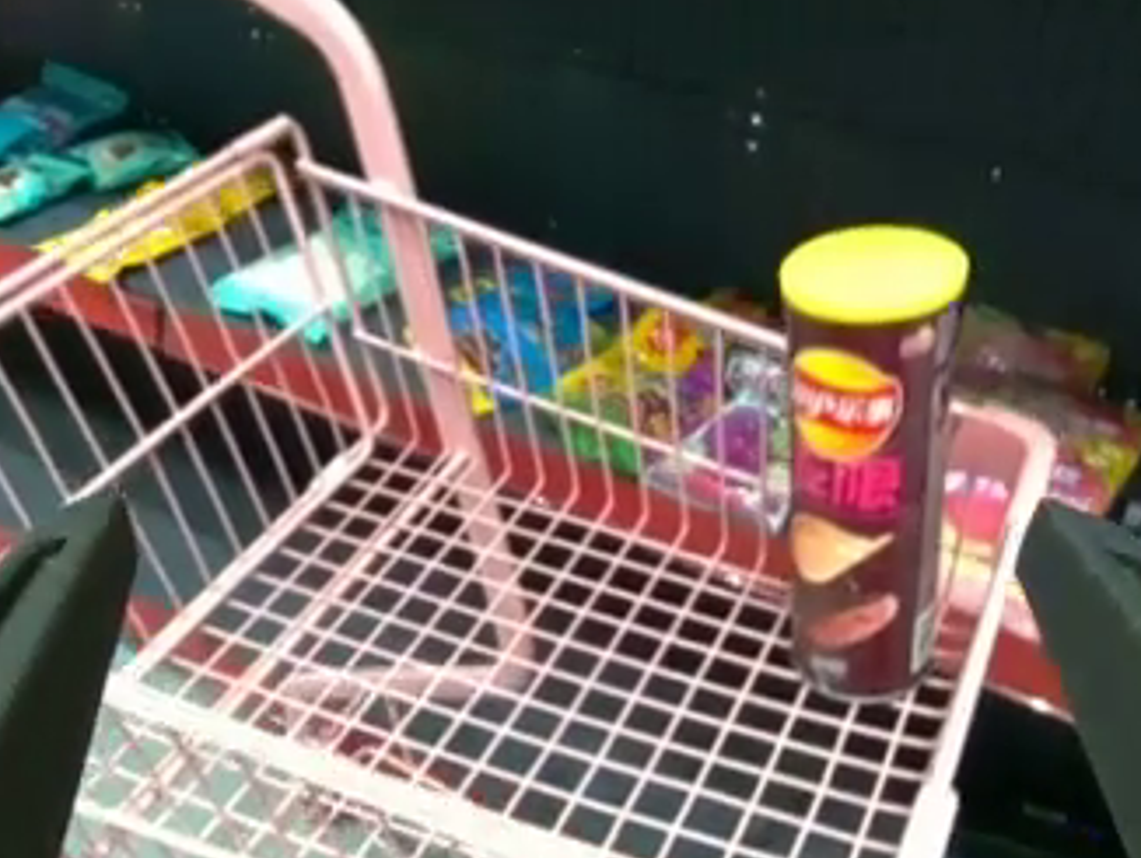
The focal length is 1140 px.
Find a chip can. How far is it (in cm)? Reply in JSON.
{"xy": [873, 460], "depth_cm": 46.0}
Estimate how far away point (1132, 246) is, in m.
0.81
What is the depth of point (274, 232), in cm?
107.6
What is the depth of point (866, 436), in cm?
45.3
